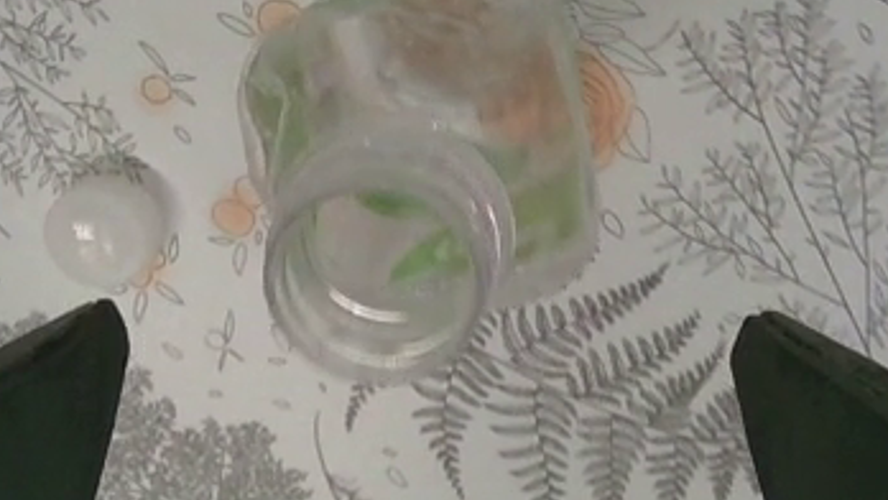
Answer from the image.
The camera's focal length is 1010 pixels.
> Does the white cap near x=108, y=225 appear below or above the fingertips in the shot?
Above.
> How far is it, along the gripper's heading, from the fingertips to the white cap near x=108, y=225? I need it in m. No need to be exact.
Around 0.10m.
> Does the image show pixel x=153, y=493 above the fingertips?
No.
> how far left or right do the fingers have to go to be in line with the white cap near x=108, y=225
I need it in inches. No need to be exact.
Left: 4in.
